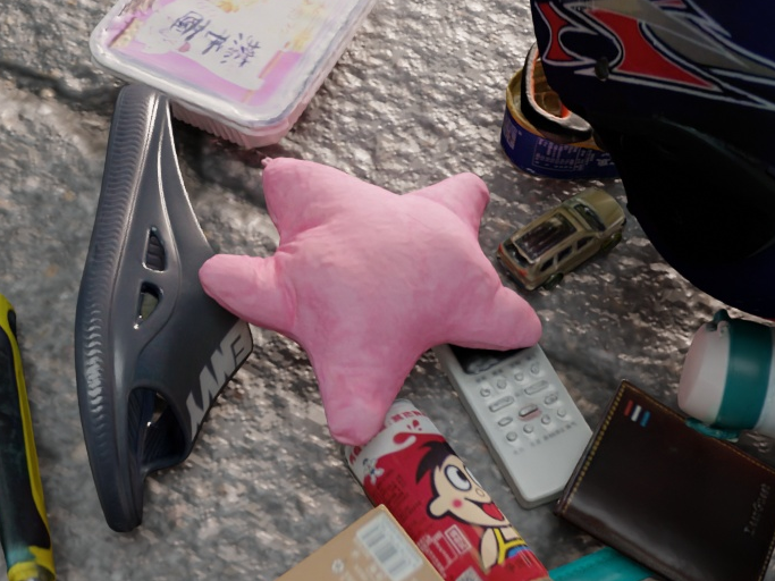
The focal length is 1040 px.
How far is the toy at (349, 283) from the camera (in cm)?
58.6
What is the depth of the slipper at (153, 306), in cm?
57.4
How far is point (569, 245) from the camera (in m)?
0.647
